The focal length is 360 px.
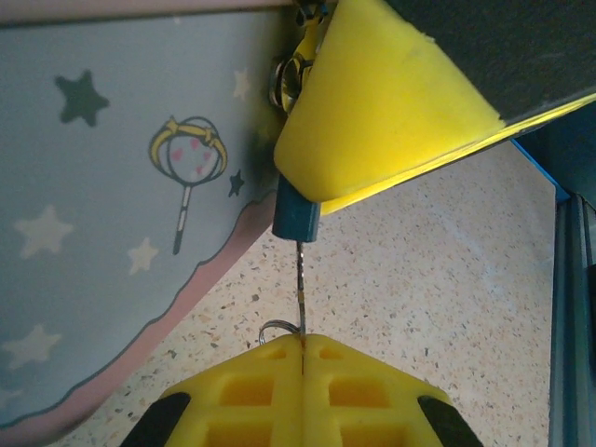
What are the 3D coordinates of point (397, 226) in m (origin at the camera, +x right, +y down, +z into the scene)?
(0.073, 0.003, 0.268)

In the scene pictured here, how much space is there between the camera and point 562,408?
25.7 cm

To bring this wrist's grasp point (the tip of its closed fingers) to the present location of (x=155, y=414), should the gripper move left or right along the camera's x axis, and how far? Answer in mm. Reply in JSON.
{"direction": "left", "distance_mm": 24}

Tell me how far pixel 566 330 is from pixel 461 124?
1.166 feet

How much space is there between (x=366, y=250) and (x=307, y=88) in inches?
6.94

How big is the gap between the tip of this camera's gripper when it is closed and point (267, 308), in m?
0.08

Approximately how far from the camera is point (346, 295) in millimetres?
204

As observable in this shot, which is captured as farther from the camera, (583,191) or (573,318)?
(583,191)

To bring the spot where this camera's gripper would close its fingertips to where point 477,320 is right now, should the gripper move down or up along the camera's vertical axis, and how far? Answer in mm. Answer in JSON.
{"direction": "down", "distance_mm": 35}

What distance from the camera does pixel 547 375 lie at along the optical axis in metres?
0.26

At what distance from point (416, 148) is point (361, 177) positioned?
0.01 m

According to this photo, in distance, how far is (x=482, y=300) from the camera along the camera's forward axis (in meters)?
0.27

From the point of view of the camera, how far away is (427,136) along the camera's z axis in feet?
0.21

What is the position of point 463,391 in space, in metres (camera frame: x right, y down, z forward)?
(0.096, 0.098, 0.210)

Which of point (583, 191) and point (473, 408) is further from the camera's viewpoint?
point (583, 191)

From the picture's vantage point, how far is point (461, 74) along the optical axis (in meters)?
0.06

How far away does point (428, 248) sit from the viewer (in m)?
0.27

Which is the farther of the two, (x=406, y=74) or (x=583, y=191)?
(x=583, y=191)

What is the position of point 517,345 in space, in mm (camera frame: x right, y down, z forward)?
(162, 91, 264)

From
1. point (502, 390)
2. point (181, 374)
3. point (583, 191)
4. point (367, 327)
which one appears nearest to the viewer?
point (181, 374)

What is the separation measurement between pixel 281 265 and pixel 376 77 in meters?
0.14

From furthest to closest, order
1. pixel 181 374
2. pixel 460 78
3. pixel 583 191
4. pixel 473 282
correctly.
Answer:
pixel 583 191 → pixel 473 282 → pixel 181 374 → pixel 460 78

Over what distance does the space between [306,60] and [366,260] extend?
169mm

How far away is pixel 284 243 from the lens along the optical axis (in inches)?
7.90

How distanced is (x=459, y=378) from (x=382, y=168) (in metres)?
0.20

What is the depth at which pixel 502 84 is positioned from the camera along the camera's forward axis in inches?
2.39

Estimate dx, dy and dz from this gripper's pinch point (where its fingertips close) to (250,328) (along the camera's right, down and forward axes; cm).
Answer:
(-2.2, 1.3, 7.0)
